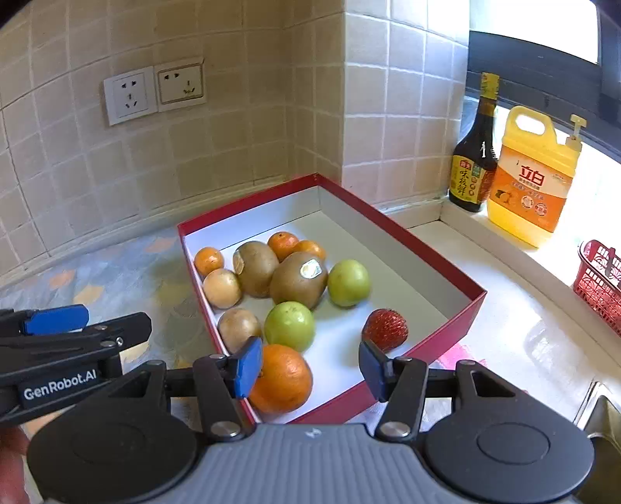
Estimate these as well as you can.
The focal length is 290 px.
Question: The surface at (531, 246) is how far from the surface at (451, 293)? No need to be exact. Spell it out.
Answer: eleven inches

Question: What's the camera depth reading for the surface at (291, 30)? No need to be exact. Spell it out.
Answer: fourteen inches

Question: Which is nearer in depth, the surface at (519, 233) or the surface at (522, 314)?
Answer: the surface at (522, 314)

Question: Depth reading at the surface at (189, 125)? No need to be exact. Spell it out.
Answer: sixteen inches

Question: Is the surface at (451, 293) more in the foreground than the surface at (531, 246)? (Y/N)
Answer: Y

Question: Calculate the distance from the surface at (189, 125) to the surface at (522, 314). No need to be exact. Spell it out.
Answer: twenty-three inches

